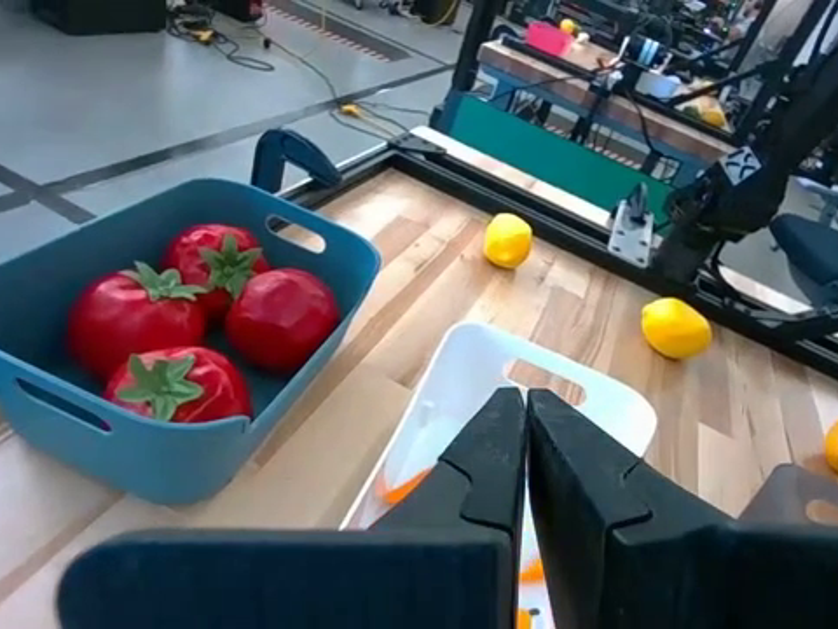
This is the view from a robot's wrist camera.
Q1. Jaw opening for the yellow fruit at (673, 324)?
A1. Roughly 6.5 cm

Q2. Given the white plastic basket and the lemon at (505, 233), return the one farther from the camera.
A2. The lemon

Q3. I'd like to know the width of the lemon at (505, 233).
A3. Roughly 4.8 cm

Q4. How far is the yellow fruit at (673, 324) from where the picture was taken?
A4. Roughly 54.3 cm

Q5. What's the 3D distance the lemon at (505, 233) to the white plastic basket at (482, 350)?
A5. Roughly 23.8 cm

